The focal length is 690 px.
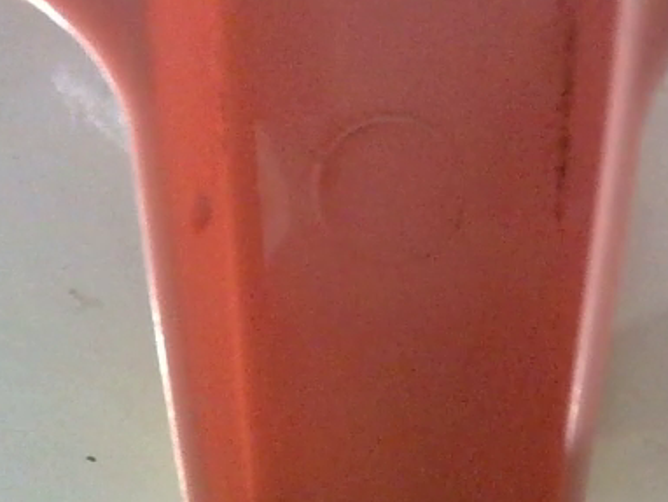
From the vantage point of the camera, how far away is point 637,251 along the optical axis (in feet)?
0.246

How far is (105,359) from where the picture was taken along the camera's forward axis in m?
0.093

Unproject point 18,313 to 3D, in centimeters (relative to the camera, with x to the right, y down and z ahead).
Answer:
(-4.0, 0.8, 9.1)

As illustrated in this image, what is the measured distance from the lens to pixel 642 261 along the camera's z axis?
0.248 feet

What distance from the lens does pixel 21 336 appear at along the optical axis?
0.093 metres

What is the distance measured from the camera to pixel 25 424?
0.100 meters

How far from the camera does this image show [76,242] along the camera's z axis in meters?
0.085

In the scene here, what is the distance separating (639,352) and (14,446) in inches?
3.45

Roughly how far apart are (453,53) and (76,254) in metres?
0.057

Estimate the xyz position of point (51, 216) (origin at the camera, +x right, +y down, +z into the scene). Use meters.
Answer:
(-0.033, -0.004, 0.084)

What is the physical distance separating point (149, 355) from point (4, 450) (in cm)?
3.1

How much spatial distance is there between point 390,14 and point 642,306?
0.167 ft

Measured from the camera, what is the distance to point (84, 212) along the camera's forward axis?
0.273 feet

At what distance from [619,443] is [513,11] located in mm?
64

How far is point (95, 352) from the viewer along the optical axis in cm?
9.2

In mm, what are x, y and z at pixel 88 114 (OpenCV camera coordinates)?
(-27, -15, 77)

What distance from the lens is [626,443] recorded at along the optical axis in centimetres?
8.7
